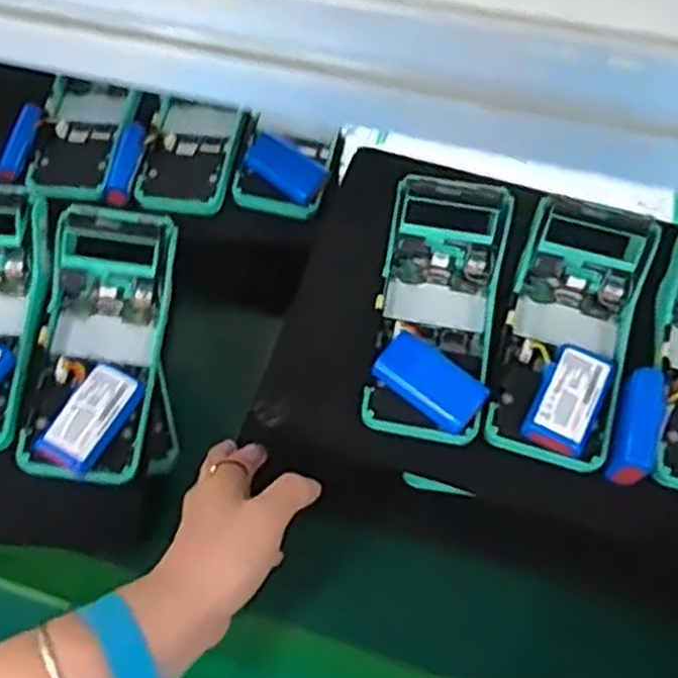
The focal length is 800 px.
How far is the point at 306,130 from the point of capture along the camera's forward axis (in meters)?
0.69

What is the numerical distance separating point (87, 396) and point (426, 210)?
0.836ft

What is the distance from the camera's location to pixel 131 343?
0.54 meters

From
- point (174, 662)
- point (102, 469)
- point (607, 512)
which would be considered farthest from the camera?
point (607, 512)

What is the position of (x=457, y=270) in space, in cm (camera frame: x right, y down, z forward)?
(8.0, -4.8, 56.6)

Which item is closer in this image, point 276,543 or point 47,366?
point 276,543

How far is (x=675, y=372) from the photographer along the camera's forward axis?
0.54m

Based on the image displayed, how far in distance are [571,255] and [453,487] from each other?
0.570 ft

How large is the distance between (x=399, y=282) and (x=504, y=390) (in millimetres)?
104

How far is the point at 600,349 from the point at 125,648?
35.3 cm

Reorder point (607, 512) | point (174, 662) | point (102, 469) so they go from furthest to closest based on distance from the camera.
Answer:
point (607, 512), point (102, 469), point (174, 662)

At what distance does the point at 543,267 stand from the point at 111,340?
0.29 m

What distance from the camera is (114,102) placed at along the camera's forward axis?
0.74 m

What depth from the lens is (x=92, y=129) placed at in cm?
70.5

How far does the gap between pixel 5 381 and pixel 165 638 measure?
199 mm

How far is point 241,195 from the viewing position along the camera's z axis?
661 millimetres

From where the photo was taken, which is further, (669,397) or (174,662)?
(669,397)

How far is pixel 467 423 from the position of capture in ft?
1.67

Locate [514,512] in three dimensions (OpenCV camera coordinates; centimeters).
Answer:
(11.5, 11.5, 55.1)

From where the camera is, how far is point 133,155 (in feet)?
2.15

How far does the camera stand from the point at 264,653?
476mm

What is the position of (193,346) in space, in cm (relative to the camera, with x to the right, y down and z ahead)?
(-12.9, 0.6, 69.7)

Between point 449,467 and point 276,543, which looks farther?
point 449,467
